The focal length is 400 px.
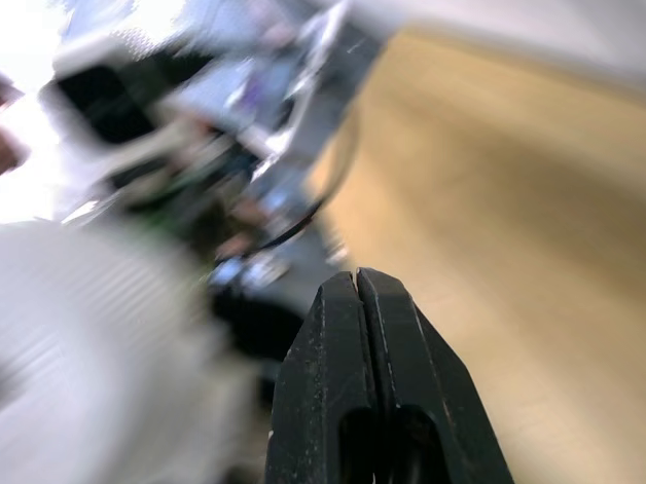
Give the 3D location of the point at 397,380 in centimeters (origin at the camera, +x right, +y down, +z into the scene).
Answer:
(1.1, 2.1, 6.1)

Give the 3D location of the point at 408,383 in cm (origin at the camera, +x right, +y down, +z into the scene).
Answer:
(1.3, 2.2, 6.1)

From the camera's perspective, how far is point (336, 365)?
6.4 cm

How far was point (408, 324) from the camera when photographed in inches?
2.79

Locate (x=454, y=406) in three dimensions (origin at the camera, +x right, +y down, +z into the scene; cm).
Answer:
(2.0, 2.5, 6.0)

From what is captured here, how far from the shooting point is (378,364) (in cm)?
6.7

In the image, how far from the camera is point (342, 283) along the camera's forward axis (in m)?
0.09

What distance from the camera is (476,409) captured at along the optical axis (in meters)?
0.06

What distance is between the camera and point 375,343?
69 millimetres

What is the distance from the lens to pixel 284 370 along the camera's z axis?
67 mm

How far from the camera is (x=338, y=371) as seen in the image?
0.208 feet

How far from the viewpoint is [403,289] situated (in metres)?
0.08
